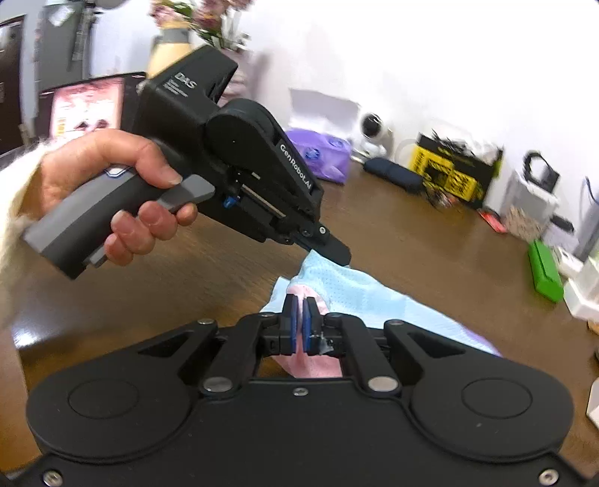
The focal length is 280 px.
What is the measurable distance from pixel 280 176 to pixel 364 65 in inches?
25.20

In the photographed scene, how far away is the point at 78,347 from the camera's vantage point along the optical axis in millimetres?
166

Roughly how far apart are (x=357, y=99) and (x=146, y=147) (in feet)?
2.195

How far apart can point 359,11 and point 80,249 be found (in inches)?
30.73

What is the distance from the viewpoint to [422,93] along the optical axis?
22.33 inches

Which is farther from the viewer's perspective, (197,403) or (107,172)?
(107,172)

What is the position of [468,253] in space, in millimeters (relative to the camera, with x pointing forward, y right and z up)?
(388, 268, -28)

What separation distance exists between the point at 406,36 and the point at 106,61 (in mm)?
2112

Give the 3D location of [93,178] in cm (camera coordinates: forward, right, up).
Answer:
(12.9, -12.1, 3.4)

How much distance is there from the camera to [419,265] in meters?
0.342

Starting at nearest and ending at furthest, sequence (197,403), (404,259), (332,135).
(197,403) < (404,259) < (332,135)

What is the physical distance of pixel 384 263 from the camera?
333 millimetres

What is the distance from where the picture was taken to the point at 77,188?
124 mm

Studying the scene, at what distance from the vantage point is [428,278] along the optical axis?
0.321 m

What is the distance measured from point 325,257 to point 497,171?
1.668 ft

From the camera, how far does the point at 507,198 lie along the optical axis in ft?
1.694

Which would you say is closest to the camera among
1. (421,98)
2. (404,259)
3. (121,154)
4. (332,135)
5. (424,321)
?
(121,154)

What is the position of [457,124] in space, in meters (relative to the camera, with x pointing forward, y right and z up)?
(0.548, 0.372, 0.264)

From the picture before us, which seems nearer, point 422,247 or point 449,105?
point 422,247

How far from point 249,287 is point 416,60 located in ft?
2.080

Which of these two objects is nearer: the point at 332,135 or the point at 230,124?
the point at 230,124

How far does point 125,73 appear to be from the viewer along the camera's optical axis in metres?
0.426

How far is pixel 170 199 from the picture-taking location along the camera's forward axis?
0.504 feet
